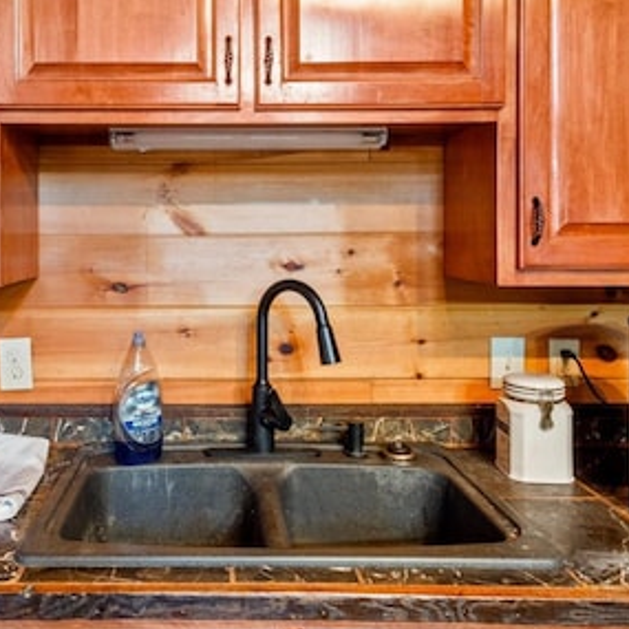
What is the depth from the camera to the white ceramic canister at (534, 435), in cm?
137.8
